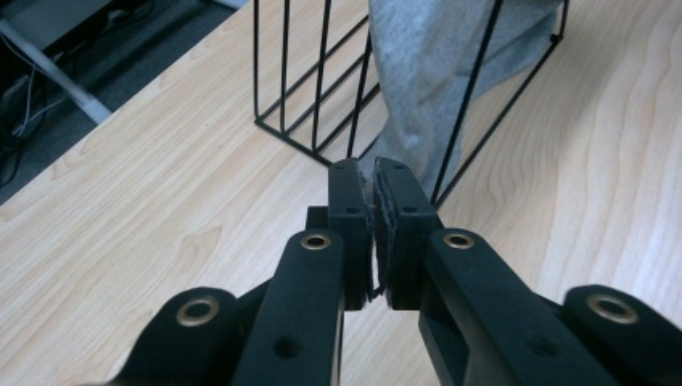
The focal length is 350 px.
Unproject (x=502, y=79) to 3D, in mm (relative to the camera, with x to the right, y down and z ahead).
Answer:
(121, -85, 261)

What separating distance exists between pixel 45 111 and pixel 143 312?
1.67m

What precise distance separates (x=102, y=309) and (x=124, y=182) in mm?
100

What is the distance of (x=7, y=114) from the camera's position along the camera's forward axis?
143.2cm

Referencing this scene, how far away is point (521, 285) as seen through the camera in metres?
0.06

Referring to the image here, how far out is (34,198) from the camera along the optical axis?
28.5cm

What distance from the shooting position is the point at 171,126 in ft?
0.98

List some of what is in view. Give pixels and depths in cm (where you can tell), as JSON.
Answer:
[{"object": "cloth", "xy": [435, 73]}, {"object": "rack", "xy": [308, 82], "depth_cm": 29.9}]

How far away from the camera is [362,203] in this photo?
0.09 meters

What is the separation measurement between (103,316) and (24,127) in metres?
1.65

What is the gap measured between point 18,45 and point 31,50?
32mm

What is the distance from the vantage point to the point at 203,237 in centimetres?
23.7

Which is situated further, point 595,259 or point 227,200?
point 227,200

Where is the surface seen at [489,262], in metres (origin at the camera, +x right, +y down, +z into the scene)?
(0.029, 0.013, 0.067)

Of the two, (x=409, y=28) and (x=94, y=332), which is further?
(x=94, y=332)

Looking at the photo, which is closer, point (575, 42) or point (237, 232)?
point (237, 232)

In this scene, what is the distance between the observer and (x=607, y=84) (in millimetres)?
244

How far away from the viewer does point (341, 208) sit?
0.09 meters
